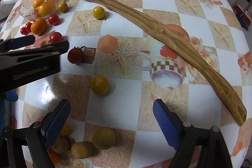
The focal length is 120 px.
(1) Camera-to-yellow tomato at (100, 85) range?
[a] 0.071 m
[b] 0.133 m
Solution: b
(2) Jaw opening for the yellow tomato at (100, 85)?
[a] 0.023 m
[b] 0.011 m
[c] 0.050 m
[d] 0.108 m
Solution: a
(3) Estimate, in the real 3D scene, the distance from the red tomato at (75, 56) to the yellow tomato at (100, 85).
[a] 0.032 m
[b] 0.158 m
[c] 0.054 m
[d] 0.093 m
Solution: c
